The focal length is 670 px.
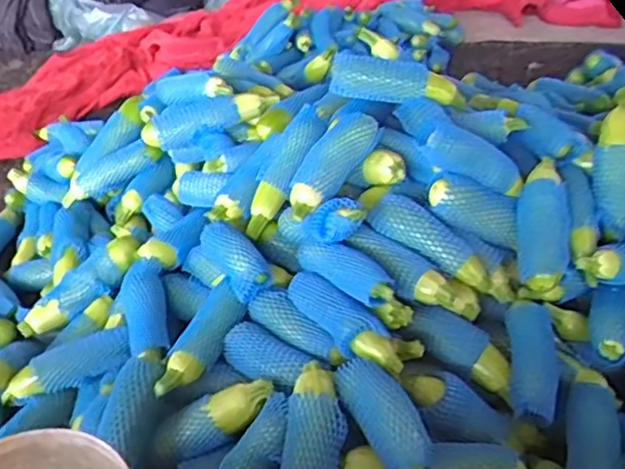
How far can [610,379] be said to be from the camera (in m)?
0.952

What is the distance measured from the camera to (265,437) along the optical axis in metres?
0.866

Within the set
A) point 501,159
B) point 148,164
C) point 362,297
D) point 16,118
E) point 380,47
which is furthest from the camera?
point 16,118

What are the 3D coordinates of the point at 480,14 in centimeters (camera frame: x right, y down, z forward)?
(67.6, -88.2, 270.0)

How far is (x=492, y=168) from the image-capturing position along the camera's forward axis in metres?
1.045

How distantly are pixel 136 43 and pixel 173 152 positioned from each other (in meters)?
1.210

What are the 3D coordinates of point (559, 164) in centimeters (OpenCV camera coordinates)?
(40.5, -11.5, 110.1)

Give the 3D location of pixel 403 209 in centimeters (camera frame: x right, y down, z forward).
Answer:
(13.8, -3.7, 101.3)

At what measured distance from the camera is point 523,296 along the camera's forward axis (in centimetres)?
101.9

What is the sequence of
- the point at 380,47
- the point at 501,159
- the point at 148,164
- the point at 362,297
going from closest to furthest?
the point at 362,297 < the point at 501,159 < the point at 380,47 < the point at 148,164

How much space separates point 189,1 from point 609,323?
2242 mm

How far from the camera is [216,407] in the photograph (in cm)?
93.4

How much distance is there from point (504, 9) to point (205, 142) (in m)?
1.807

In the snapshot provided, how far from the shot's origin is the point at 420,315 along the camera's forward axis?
95.3 cm

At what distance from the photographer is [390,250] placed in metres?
0.978

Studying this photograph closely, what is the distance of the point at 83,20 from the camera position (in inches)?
105.36

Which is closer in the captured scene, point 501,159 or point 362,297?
point 362,297

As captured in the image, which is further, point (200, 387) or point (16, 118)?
point (16, 118)

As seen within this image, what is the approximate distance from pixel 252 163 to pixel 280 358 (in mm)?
400

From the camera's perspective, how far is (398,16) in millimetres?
2337

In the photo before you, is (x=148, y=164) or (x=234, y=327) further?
(x=148, y=164)

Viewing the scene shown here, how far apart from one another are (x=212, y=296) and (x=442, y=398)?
1.221ft

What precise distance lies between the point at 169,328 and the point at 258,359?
252 mm
